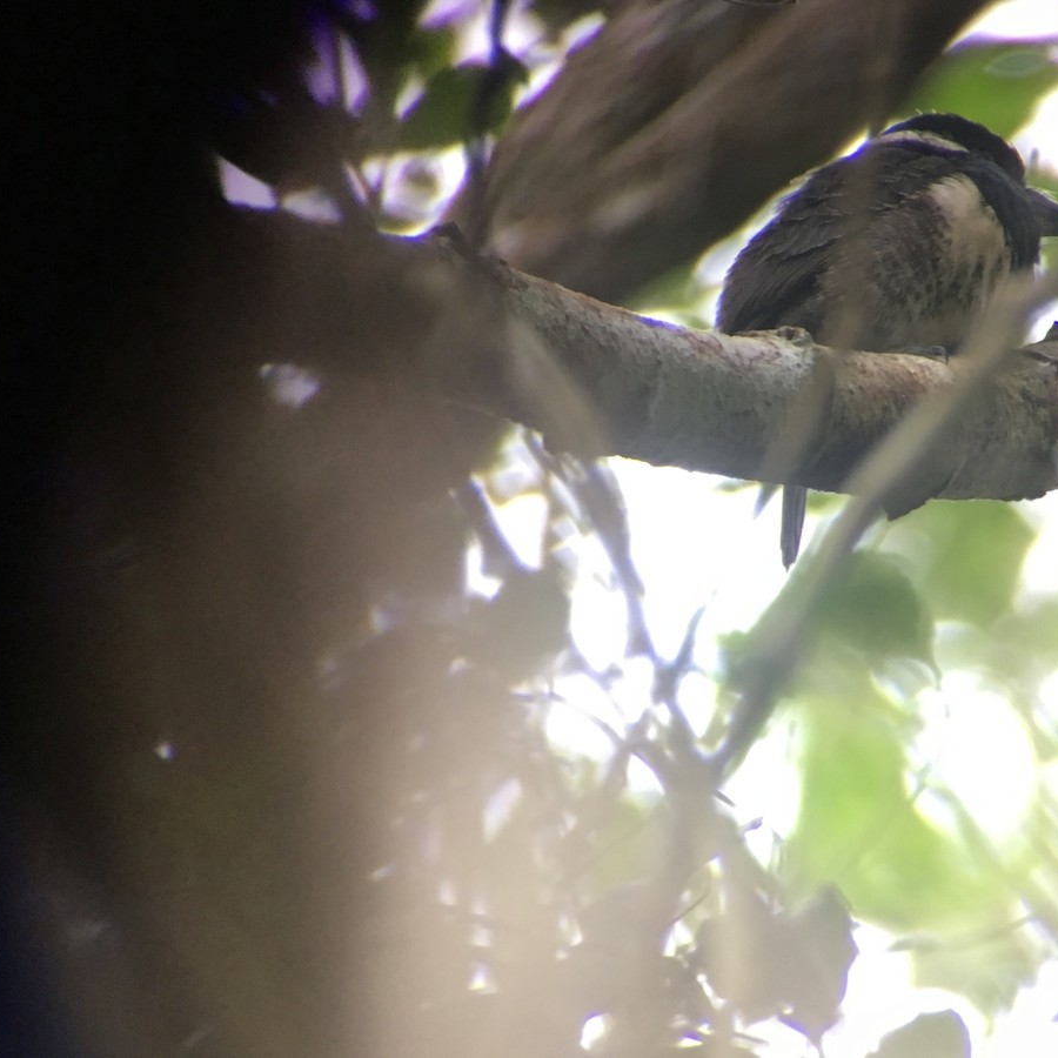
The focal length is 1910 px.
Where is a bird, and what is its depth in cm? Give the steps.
Location: (894, 248)
Edge pixels: (728, 333), (1016, 155)
Apparent size = sqrt((1016 - 728)**2 + (333 - 155)**2) = 339 px
Real size ~ 10.4 cm
Distance from the camera = focal length * real size / apparent size = 1910 * 10.4 / 339 = 58.6 cm
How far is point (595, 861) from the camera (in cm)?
37.2
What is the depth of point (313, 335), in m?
0.36
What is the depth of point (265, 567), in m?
0.37
